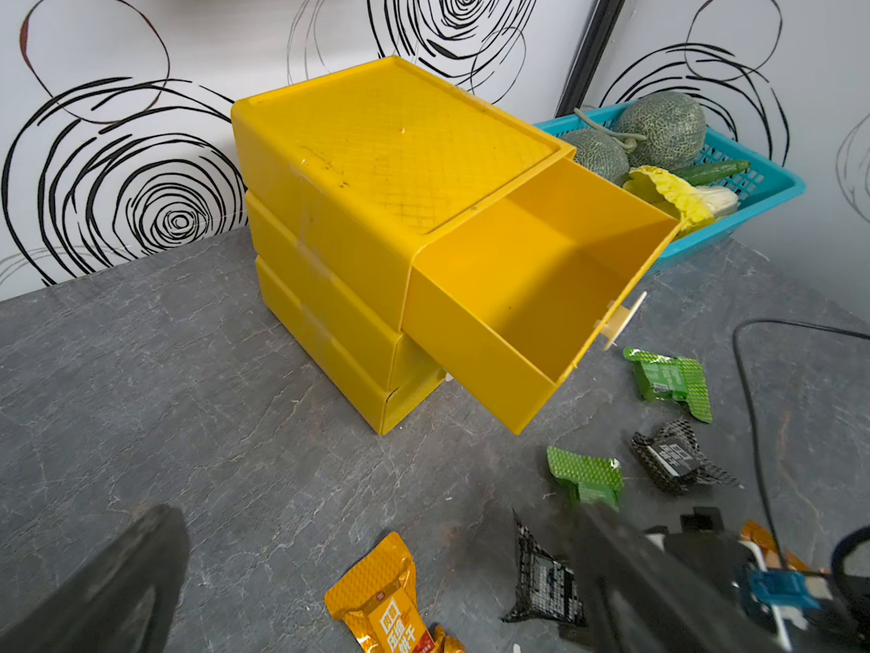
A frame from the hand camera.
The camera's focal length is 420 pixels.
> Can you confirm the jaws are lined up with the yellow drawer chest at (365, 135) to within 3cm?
no
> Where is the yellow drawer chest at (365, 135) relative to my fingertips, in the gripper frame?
left by 0.8cm, then up by 4.0cm, then forward by 26.7cm
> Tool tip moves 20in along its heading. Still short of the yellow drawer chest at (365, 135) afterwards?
no
